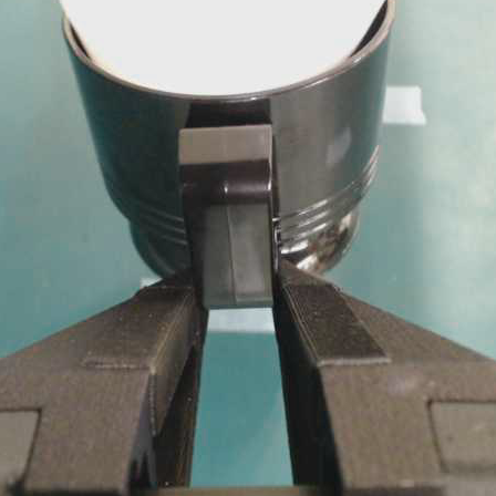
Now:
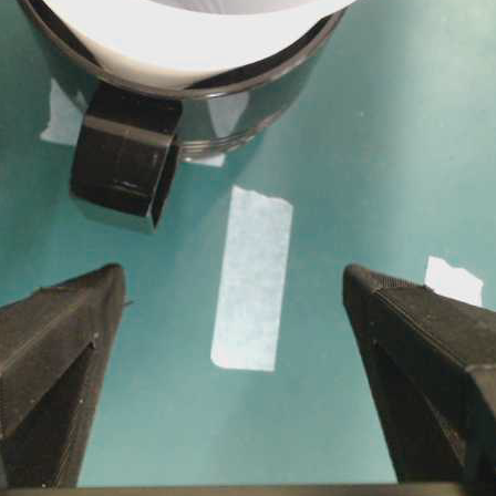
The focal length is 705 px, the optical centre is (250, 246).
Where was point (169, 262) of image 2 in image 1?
[248, 382]
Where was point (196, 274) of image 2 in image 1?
[272, 389]
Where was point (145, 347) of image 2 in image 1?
[234, 459]
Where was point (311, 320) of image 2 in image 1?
hidden
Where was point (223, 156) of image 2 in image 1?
hidden
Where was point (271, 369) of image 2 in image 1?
hidden
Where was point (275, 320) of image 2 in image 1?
hidden
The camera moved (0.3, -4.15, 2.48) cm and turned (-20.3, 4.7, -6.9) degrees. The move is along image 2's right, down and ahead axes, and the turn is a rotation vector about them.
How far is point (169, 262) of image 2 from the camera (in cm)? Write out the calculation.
In image 1: (248, 382)
Lens distortion: small
Without the rotation = (248, 382) rotated by (20.3, -4.7, 6.9) degrees = (189, 125)
Parallax in y = 125 - 262 = -137 px
Pixels from centre = 125 - 246 = -121 px
Depth = (focal length * move down - pixels from centre * move ahead) / parallax = (705 * (-4.15) - (-121) * 2.48) / (-137) = (-2925.75 - (-300.08)) / (-137) = -2625.67 / (-137) = 19.2 cm
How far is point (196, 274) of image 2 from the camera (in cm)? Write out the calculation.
In image 1: (272, 389)
Lens distortion: small
Without the rotation = (272, 389) rotated by (20.3, -4.7, 6.9) degrees = (212, 135)
Parallax in y = 135 - 274 = -139 px
Pixels from centre = 135 - 246 = -111 px
Depth = (focal length * move down - pixels from centre * move ahead) / parallax = (705 * (-4.15) - (-111) * 2.48) / (-139) = (-2925.75 - (-275.28)) / (-139) = -2650.47 / (-139) = 19.1 cm
